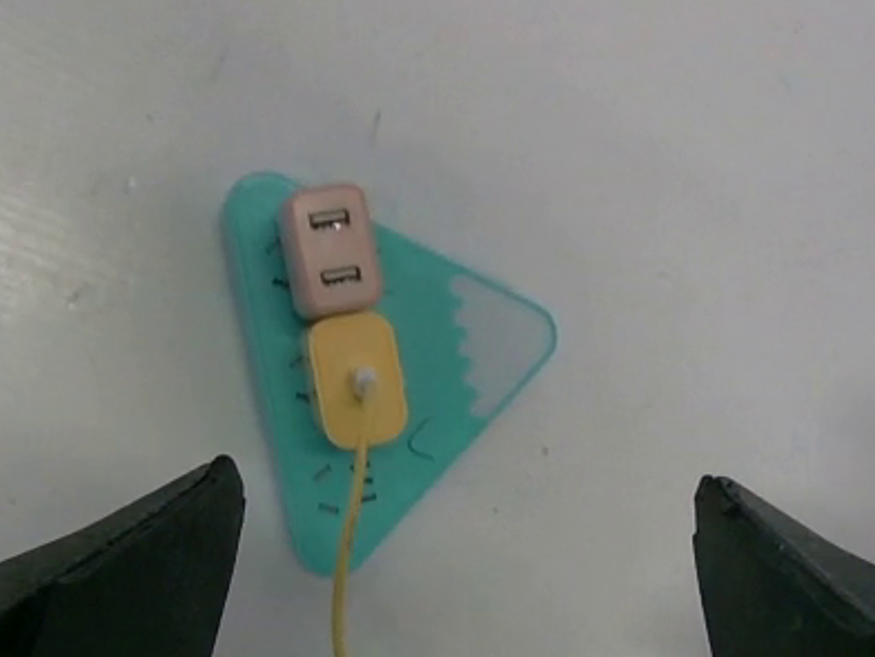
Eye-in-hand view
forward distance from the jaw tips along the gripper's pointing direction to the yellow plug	11 cm.
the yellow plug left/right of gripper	Left.
